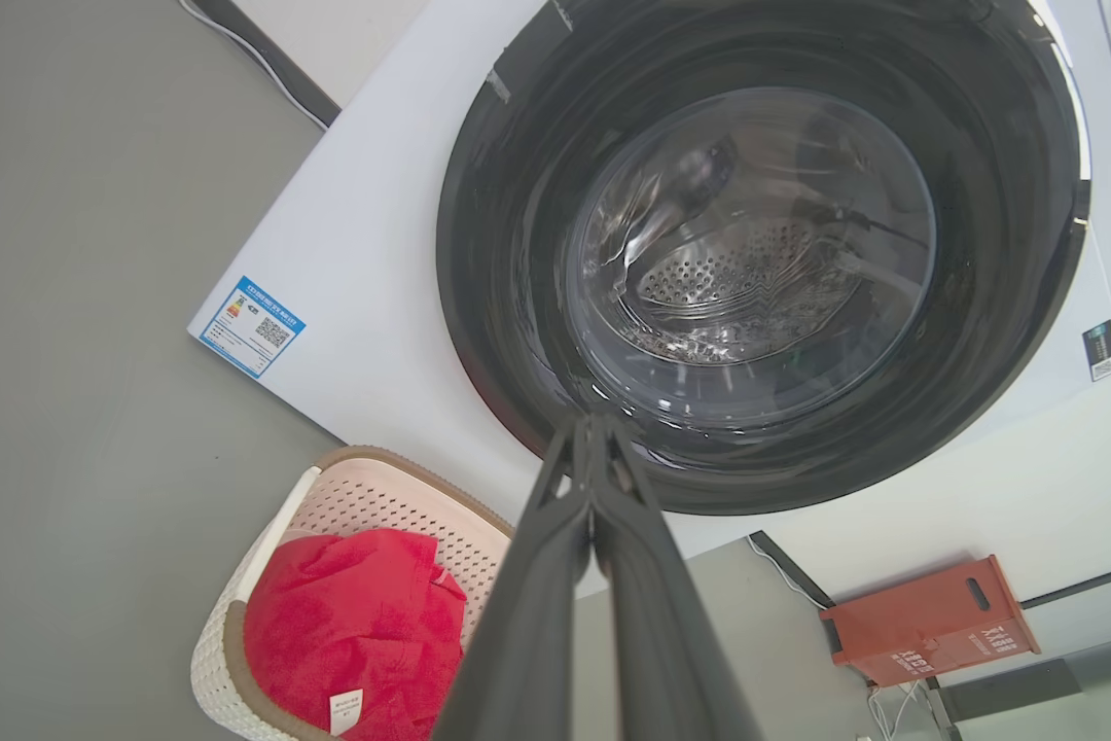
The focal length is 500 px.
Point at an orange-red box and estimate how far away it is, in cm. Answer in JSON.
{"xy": [928, 616], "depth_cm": 127.7}
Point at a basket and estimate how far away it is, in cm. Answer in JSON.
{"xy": [372, 499], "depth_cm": 46.9}
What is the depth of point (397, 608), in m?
0.434
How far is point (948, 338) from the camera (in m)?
0.398
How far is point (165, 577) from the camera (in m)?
0.375
